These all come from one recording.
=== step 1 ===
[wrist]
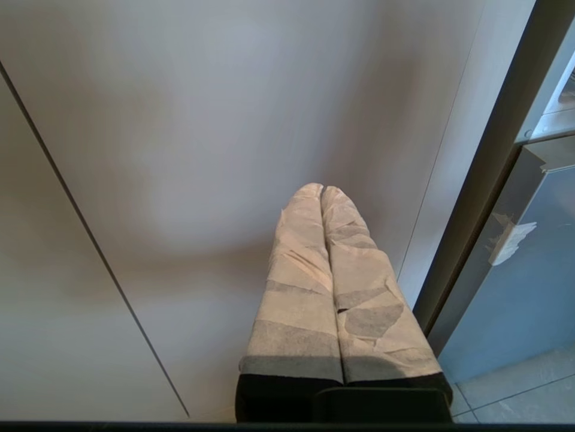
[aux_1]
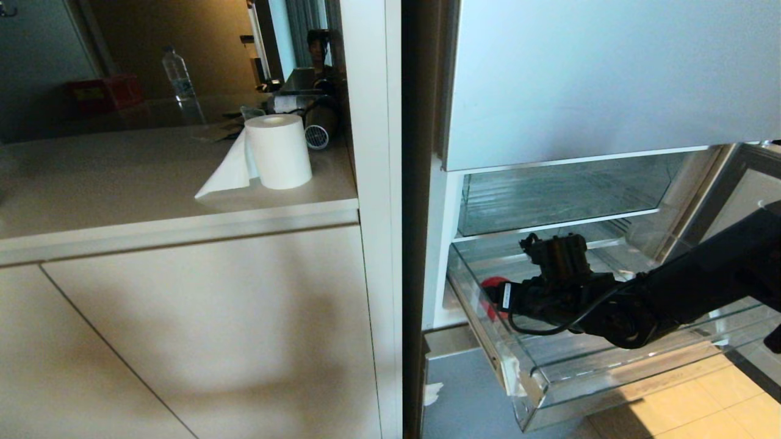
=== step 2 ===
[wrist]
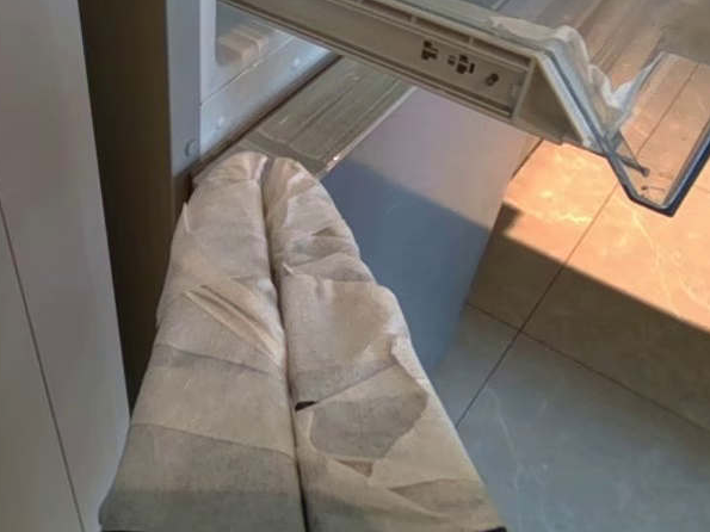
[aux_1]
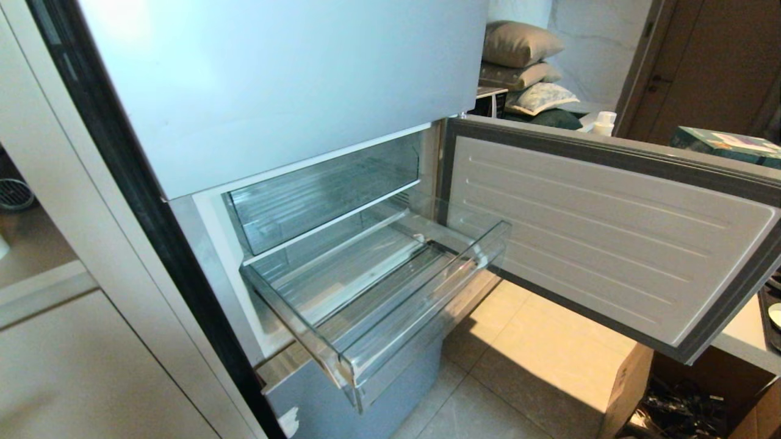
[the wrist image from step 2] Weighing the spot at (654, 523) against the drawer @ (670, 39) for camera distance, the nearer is the drawer @ (670, 39).
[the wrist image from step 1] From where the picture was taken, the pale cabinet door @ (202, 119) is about 15 in away.
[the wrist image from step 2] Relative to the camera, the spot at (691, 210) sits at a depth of 66 in.
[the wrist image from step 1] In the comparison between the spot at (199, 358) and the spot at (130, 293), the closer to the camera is the spot at (130, 293).
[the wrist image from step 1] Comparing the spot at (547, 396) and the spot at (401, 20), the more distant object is the spot at (547, 396).
